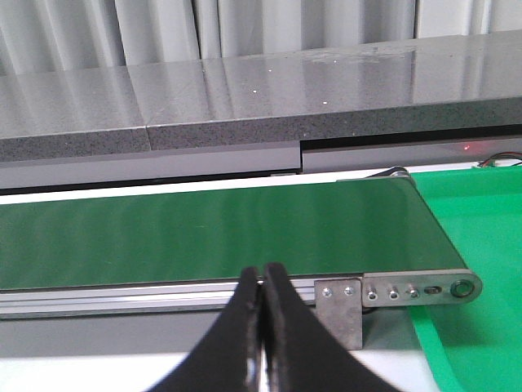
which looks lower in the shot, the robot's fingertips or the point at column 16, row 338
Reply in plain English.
The point at column 16, row 338 is lower in the shot.
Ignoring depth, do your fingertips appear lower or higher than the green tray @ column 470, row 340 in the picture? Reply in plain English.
The fingertips are higher in the picture.
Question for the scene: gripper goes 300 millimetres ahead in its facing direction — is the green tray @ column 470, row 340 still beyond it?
No.
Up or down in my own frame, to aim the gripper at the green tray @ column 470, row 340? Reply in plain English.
In the end effector's frame, the vertical direction toward the green tray @ column 470, row 340 is down.
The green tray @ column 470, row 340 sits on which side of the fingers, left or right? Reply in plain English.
To line up with the green tray @ column 470, row 340, the gripper must shift right.
